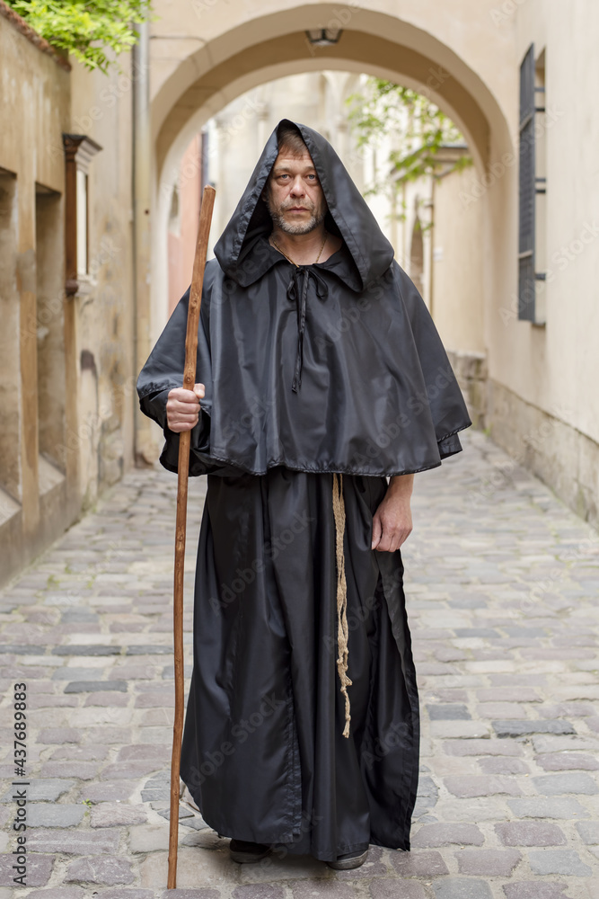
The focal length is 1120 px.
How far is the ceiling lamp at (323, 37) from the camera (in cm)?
1103.9
